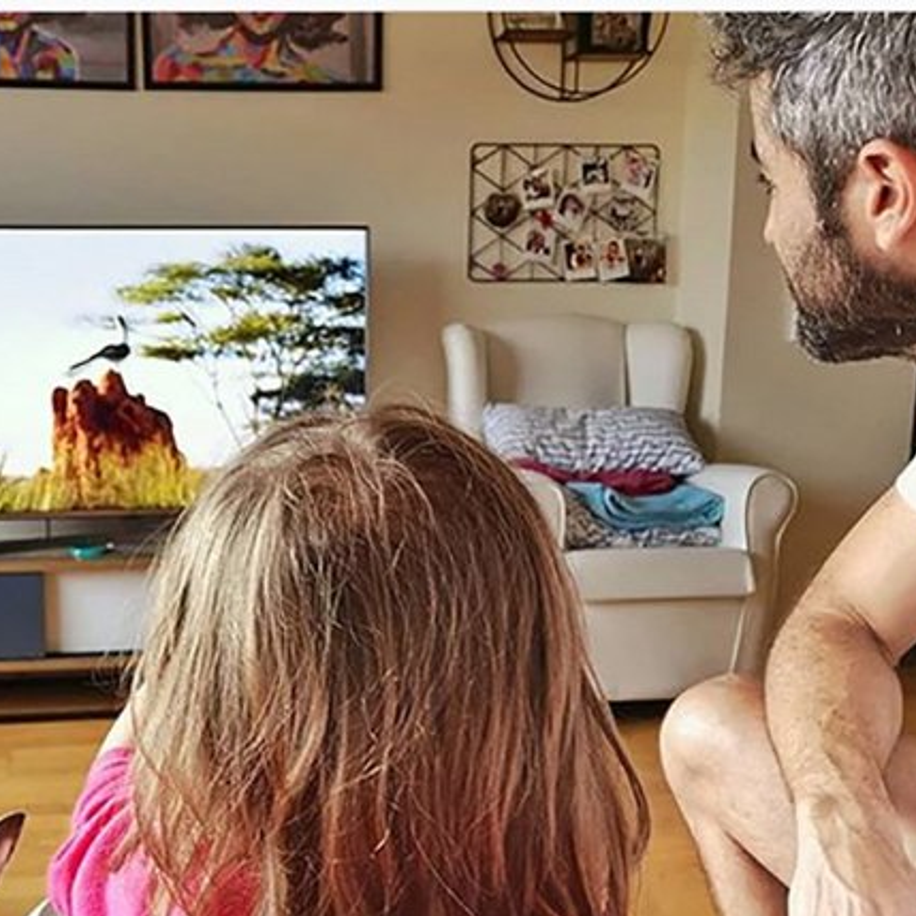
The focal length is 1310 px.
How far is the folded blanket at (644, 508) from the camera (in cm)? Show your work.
Edges: (580, 505), (723, 503)
Physical size ≈ 34.4 cm
Apparent size = √((723 − 580)² + (505 − 503)²) = 143 px
Depth = focal length × physical size / apparent size = 1310 × 34.4 / 143 = 315.1 cm
